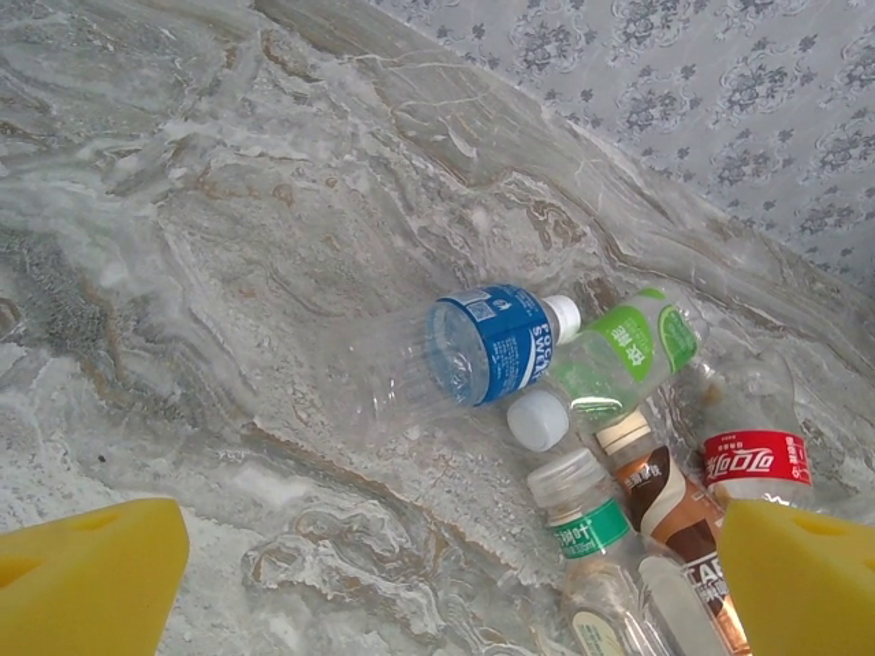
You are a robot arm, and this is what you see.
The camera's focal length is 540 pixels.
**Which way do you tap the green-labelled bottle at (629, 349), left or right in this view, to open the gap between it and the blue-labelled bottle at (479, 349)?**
right

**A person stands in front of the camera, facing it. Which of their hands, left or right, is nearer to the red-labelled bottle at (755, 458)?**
left

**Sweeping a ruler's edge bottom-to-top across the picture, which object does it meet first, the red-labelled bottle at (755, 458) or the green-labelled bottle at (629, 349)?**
the red-labelled bottle

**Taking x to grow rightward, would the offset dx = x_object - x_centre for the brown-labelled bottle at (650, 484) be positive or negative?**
positive

